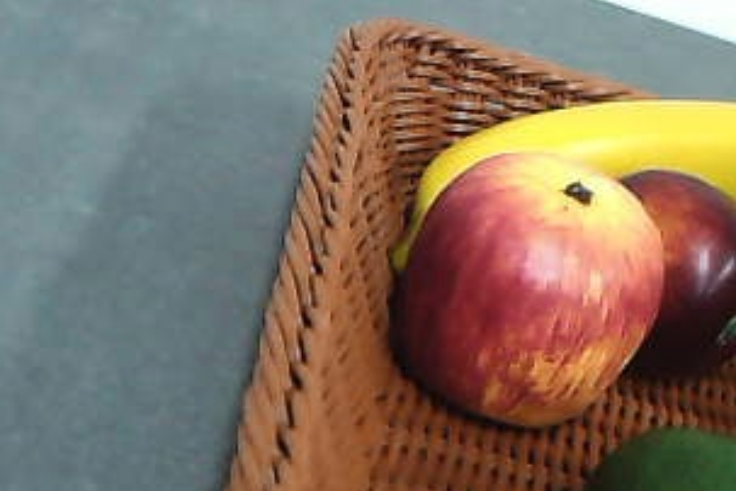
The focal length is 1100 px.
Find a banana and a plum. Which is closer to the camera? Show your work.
Banana: at (732, 161), depth ≈ 36.9 cm
Plum: at (712, 268), depth ≈ 33.5 cm
Comparison: 33.5 < 36.9
Closer: plum
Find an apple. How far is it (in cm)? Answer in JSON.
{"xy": [525, 288], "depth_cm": 28.0}
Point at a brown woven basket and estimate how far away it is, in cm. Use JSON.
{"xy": [302, 419], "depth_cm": 21.6}
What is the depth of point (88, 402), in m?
0.285
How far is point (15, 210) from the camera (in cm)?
34.1
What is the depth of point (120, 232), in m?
0.348
